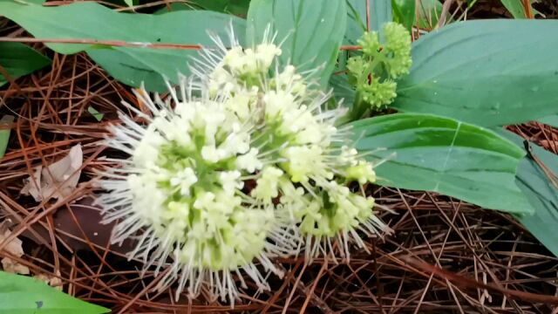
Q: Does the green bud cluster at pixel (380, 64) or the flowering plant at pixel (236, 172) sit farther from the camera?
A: The green bud cluster
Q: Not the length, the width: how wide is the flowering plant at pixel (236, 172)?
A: ~85 millimeters
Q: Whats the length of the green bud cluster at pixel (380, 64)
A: ~32 millimeters
